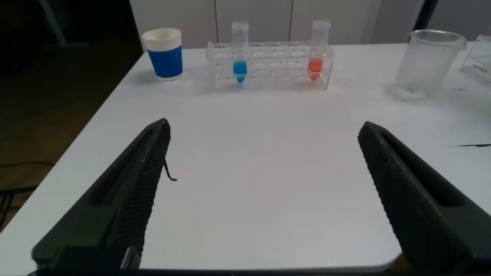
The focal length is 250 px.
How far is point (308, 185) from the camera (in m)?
0.31
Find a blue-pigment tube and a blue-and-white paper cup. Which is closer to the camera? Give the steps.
Blue-pigment tube: pixel (239, 25), depth ≈ 45.3 cm
Blue-and-white paper cup: pixel (161, 38), depth ≈ 52.1 cm
Comparison: 45.3 < 52.1
Closer to the camera: blue-pigment tube
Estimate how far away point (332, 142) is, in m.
0.37
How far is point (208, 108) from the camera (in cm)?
44.7
